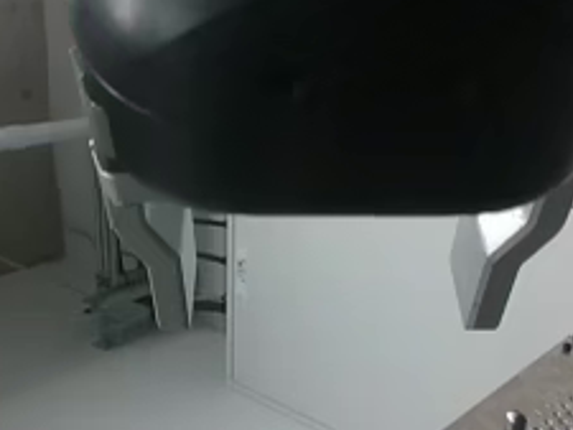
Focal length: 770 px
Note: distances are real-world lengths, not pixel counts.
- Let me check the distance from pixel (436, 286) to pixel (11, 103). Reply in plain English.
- roughly 1.65 m
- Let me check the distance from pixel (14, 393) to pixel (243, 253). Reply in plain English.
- roughly 0.70 m
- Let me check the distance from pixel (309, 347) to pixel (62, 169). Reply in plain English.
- roughly 1.33 m
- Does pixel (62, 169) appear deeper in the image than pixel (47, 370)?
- yes
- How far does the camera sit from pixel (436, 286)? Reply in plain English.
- That's 1.57 m.
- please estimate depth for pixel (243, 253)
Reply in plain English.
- That's 1.93 m.
